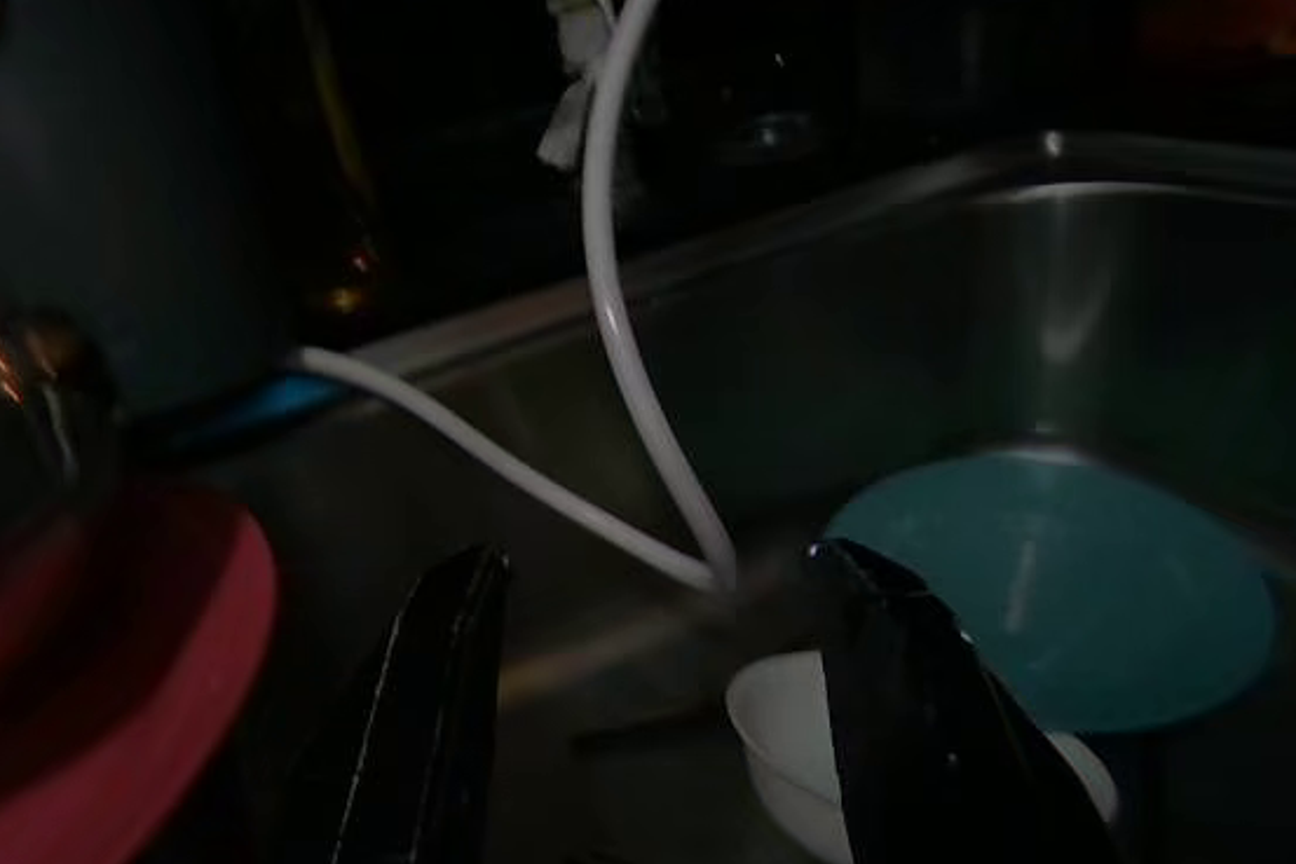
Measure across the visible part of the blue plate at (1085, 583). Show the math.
True size ≈ 19.1 cm
Opposite edges: (950, 462), (1218, 703)
Apparent size = √((1218 − 950)² + (703 − 462)²) = 360 px
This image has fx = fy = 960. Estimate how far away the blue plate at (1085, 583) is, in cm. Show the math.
Distance = focal length × true size / apparent size = 960 × 19.1 / 360 = 50.9 cm
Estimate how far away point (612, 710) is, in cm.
48.4
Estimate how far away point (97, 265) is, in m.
0.342
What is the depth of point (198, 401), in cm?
37.3
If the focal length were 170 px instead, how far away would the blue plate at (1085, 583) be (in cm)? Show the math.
Distance = focal length × true size / apparent size = 170 × 19.1 / 360 = 9.0 cm
